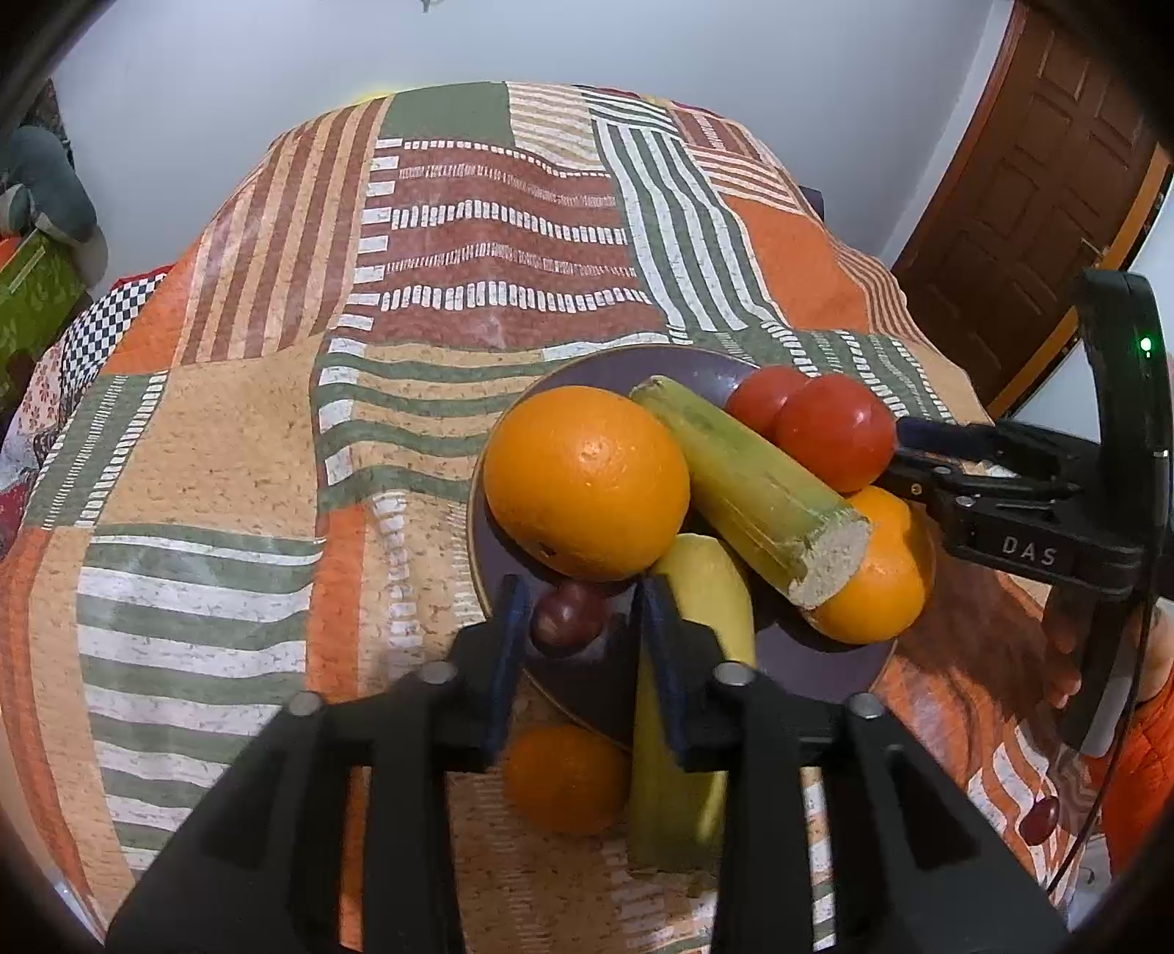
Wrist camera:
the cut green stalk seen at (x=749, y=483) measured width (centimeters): 3.5
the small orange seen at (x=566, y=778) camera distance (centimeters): 10.2
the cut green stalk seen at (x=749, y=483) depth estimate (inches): 5.3
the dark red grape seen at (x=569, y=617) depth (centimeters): 12.6
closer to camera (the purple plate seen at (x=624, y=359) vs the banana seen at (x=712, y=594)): banana
